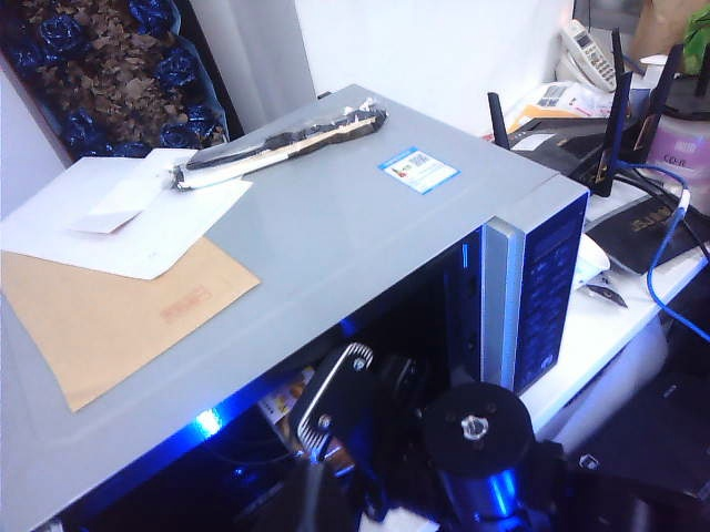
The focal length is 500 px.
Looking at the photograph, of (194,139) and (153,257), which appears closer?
(153,257)

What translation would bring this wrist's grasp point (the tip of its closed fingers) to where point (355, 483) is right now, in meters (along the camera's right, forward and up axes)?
(0.003, 0.273, -0.120)

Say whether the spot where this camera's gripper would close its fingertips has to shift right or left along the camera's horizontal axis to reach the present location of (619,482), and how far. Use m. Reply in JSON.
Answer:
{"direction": "right", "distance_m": 0.156}

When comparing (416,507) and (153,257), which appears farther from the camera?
(153,257)

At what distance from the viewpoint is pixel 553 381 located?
580mm

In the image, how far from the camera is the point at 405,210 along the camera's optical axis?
0.412m

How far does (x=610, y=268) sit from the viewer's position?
0.681 meters

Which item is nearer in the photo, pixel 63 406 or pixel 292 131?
pixel 63 406

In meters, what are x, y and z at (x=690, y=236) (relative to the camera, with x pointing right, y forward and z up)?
(0.437, 0.679, 0.041)

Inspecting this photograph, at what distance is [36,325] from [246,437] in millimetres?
230

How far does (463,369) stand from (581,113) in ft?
2.023

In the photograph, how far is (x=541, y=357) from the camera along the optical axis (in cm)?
52.7

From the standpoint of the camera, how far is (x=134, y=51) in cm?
60.6

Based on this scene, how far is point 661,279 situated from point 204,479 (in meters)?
0.604

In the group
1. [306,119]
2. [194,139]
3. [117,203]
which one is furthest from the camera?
[194,139]

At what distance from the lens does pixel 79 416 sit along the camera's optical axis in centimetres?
31.2

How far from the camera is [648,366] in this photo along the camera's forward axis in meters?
0.831

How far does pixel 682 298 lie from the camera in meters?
0.732

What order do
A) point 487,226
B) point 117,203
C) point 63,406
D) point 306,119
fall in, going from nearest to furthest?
point 63,406
point 487,226
point 117,203
point 306,119

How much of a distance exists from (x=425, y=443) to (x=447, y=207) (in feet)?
0.636

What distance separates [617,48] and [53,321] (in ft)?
2.895

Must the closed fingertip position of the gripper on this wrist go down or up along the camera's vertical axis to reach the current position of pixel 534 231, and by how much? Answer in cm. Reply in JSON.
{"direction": "up", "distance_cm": 6.5}

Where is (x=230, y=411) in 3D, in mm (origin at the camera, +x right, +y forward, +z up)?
(-84, 315, -90)

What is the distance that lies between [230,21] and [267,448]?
2.043ft

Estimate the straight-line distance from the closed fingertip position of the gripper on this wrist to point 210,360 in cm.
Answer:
25.2

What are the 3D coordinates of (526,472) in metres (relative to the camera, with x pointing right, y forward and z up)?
(0.087, 0.272, -0.110)

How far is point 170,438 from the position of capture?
29.6 centimetres
